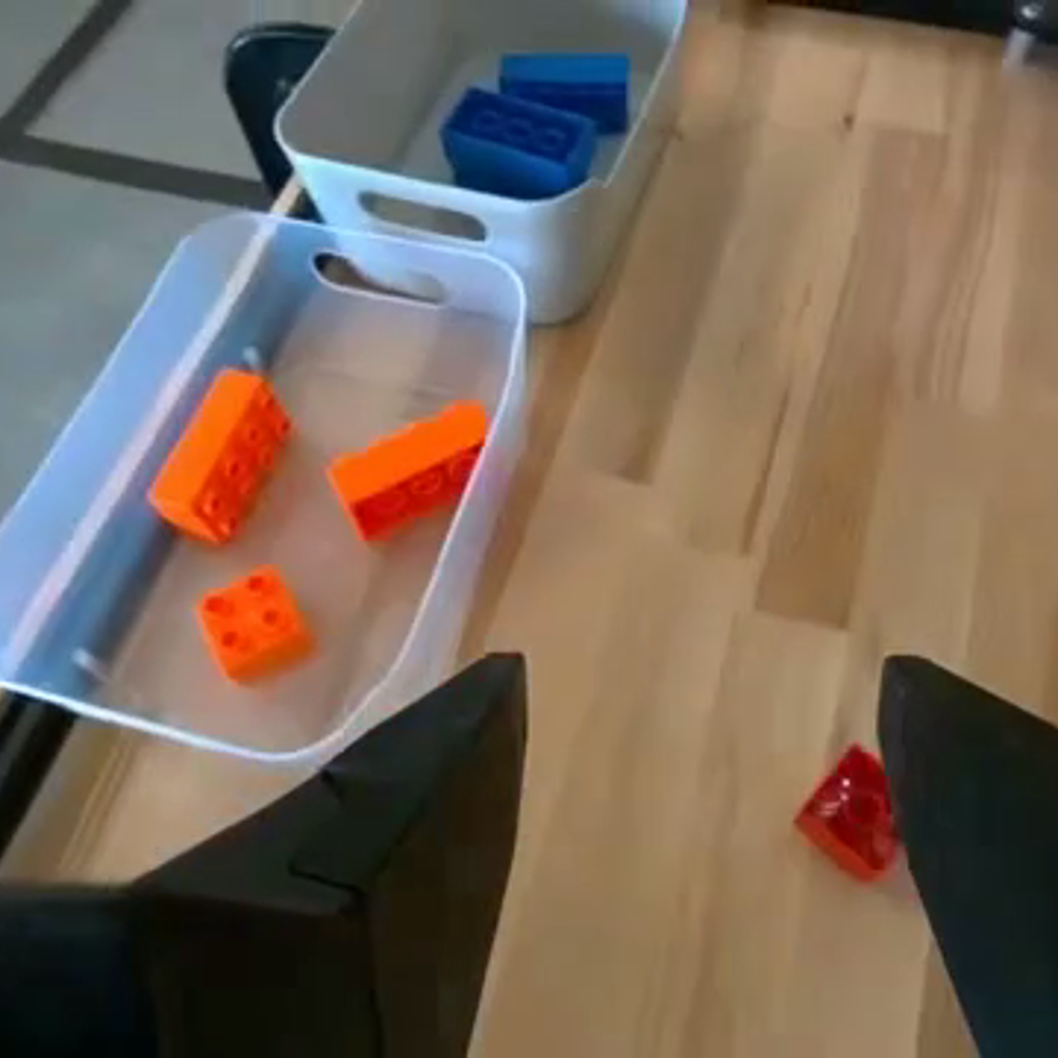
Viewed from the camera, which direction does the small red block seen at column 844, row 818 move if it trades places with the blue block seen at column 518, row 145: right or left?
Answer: Left
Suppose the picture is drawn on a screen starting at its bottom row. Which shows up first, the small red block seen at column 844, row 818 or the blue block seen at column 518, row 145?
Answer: The small red block
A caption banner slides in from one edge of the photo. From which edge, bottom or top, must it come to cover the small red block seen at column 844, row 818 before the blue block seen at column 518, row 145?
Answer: Bottom
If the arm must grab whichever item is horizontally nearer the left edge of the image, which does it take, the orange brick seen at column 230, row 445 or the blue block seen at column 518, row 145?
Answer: The orange brick
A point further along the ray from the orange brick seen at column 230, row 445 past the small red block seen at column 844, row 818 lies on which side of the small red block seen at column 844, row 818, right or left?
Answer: Right
